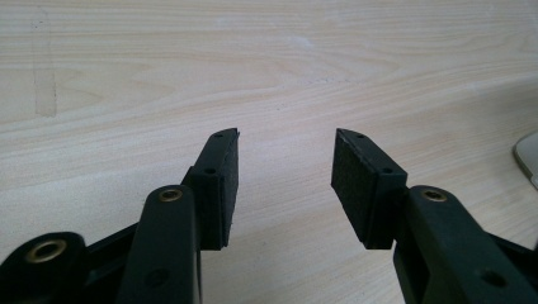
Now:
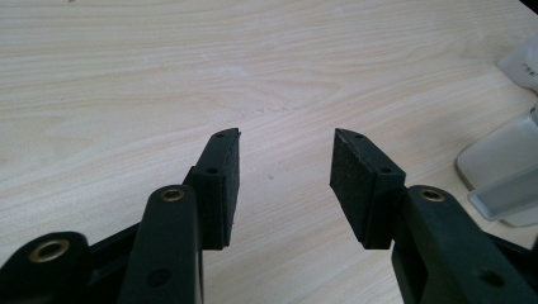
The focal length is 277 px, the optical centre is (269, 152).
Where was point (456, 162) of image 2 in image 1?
[514, 149]
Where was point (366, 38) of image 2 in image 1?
[423, 23]
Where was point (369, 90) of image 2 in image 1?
[428, 73]
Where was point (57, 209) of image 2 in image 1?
[146, 145]
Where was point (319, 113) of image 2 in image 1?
[380, 88]
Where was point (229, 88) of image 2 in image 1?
[295, 55]
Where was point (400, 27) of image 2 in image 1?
[457, 16]
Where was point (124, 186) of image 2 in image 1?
[204, 132]
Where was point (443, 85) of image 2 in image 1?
[501, 76]
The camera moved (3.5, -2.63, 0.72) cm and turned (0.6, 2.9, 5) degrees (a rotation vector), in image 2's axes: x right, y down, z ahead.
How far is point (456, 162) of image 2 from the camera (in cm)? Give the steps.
In image 1: (514, 149)
Lens distortion: small
Corrected for the turn = (514, 149) rotated by (-0.6, -2.9, -5) degrees = (489, 132)
Shift in x = 489 - 456 = 33 px
Pixels from centre = 489 - 269 = 220 px
Depth = (focal length * move right - pixels from centre * move ahead) / shift = (277 * 3.5 - 220 * 0.72) / 33 = (969.5 - 158.4) / 33 = 811.1 / 33 = 24.6 cm
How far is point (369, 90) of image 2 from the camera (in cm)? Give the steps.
In image 1: (428, 73)
Lens distortion: small
Corrected for the turn = (428, 73) rotated by (-0.6, -2.9, -5) degrees = (402, 66)
Shift in x = 402 - 369 = 33 px
Pixels from centre = 402 - 269 = 133 px
Depth = (focal length * move right - pixels from centre * move ahead) / shift = (277 * 3.5 - 133 * 0.72) / 33 = (969.5 - 95.76) / 33 = 873.74 / 33 = 26.5 cm
